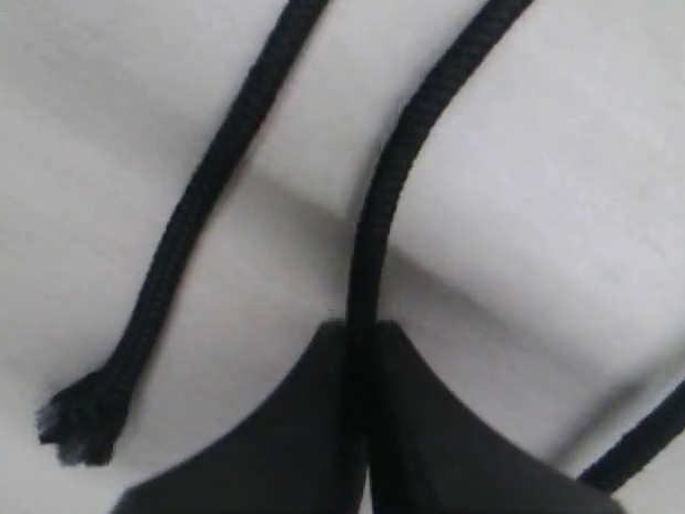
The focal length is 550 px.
In this photo, does the spot at (167,73) lie less than 18 centimeters from the point the shot was taken from?

yep

Guess how far the spot at (393,126) is from the lens. Round it.

11 centimeters

Depth of the spot at (355,50) from the viewer? Round it.

11 centimeters

Please give distance of the spot at (393,126) from the spot at (59,248). Round it.

8 centimeters

What's the length of the vector from the spot at (614,345) to the spot at (437,128)? Round it.

7 centimeters

